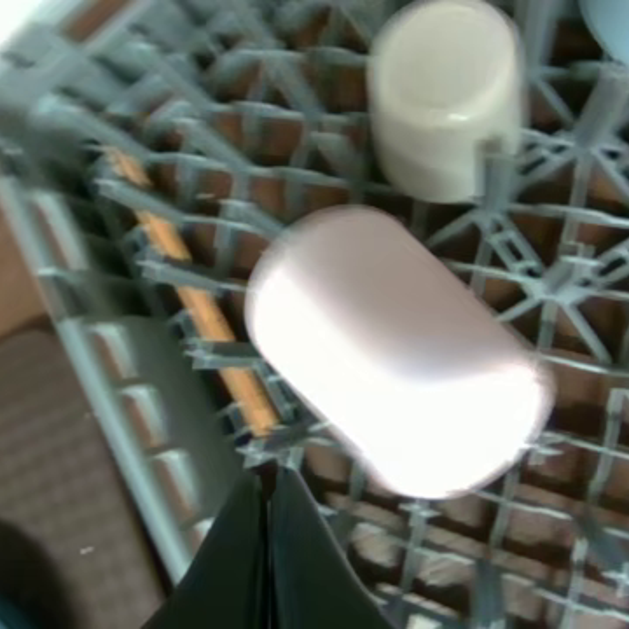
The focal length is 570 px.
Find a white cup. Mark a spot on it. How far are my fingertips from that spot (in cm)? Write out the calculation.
Where the fingertips would meet: at (256, 520), depth ≈ 9.5 cm
White cup: at (446, 89), depth ≈ 22.5 cm
Forward = object depth - fingertip depth = 22.5 - 9.5 = 13.0 cm
Right of the fingertips ≈ 7.5 cm
Down from the fingertips ≈ -12.3 cm
Distance = √(forward² + right² + down²) = √(13.0² + 7.5² + (-12.3)²) = 19.4 cm
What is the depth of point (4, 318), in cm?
43.6
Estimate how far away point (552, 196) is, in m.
0.296
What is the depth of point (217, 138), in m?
0.317
